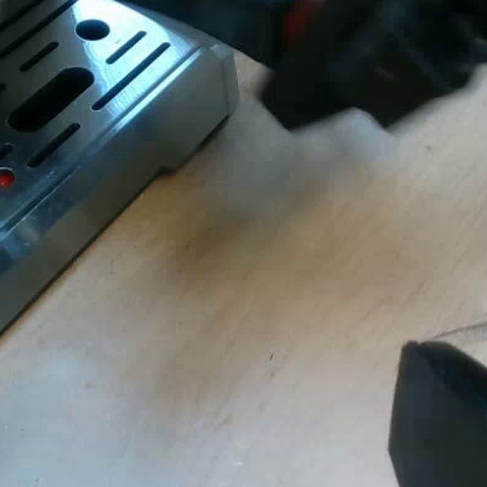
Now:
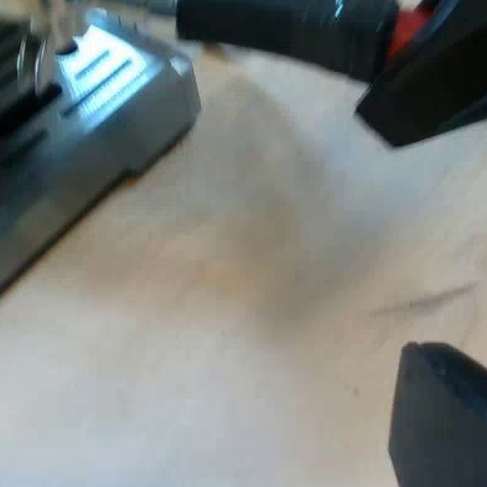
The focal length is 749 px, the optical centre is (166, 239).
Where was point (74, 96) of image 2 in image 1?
[108, 85]
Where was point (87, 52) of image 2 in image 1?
[119, 34]
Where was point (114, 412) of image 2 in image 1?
[154, 445]
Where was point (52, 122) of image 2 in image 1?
[83, 114]
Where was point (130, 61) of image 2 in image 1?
[166, 46]
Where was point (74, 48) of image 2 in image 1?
[105, 30]
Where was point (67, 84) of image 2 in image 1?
[99, 71]
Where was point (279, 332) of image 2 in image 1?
[331, 356]
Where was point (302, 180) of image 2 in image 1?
[349, 181]
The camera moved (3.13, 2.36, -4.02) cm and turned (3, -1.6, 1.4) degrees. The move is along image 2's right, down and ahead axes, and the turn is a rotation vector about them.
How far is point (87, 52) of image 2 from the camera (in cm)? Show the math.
In image 1: (119, 34)
Lens distortion: small
Without the rotation = (119, 34) rotated by (-3, 1.6, -1.4) degrees = (136, 77)
Parallax in x = 136 - 87 = 49 px
Pixels from centre = 136 - 166 = -30 px
Depth = (focal length * move right - pixels from centre * move ahead) / parallax = (749 * 3.13 - (-30) * (-4.02)) / 49 = (2344.37 - 120.6) / 49 = 2223.77 / 49 = 45.4 cm
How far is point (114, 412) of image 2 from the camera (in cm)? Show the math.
In image 1: (154, 445)
Lens distortion: small
Without the rotation = (154, 445) rotated by (-3, 1.6, -1.4) degrees = (180, 488)
Parallax in y = 488 - 412 = 76 px
Pixels from centre = 488 - 239 = 249 px
Depth = (focal length * move down - pixels from centre * move ahead) / parallax = (749 * 2.36 - 249 * (-4.02)) / 76 = (1767.64 - (-1000.98)) / 76 = 2768.62 / 76 = 36.4 cm
